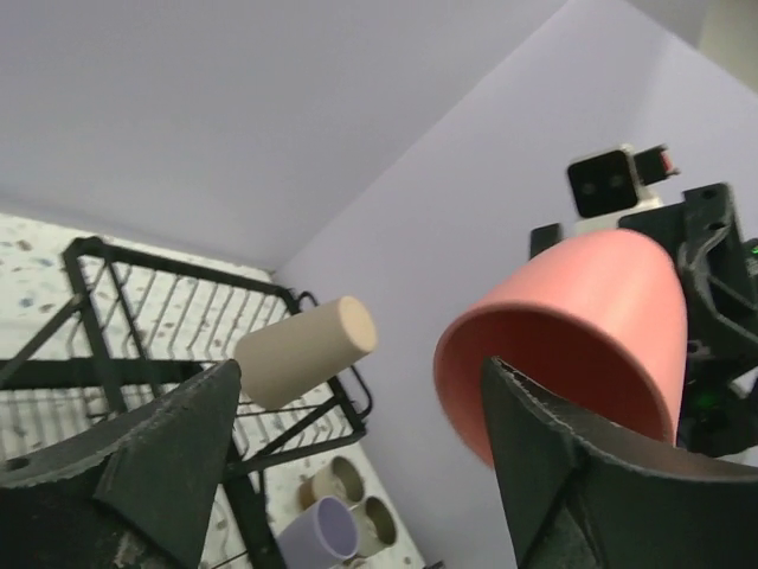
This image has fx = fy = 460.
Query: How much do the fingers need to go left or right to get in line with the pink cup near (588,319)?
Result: 6.6 centimetres right
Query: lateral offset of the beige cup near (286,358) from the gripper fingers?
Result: 8.7 centimetres left
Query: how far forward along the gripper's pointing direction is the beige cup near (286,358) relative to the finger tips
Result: Approx. 16.4 centimetres
